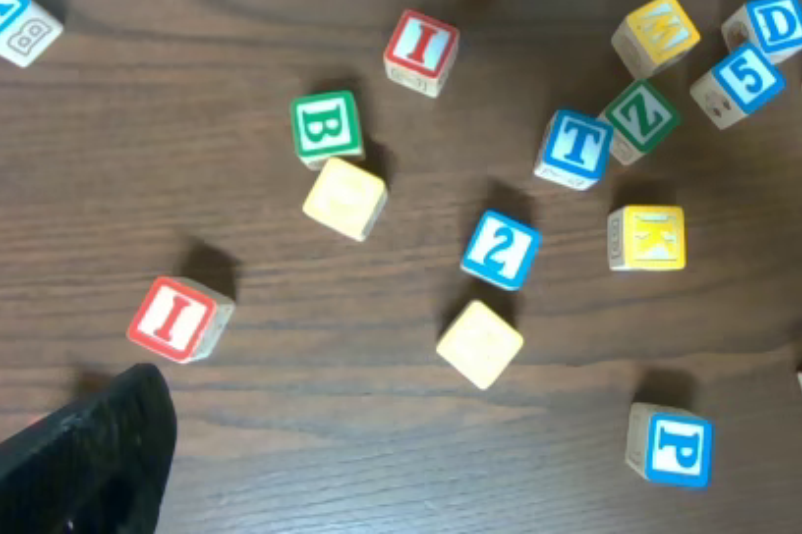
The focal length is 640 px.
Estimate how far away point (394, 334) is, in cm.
32.3
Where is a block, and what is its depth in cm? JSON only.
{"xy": [8, 24], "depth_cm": 30.5}
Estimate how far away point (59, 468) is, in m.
0.068
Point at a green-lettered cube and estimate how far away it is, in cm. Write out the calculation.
Pixel: (323, 112)
Opposite edges: (293, 136), (358, 123)
Size in pixels = √((358 - 293)² + (136 - 123)²) = 66 px
True size ≈ 3.2 cm
Distance from the camera = focal length · true size / size in pixels = 640 · 3.2 / 66 = 31.0 cm
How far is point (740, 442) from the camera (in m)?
0.326
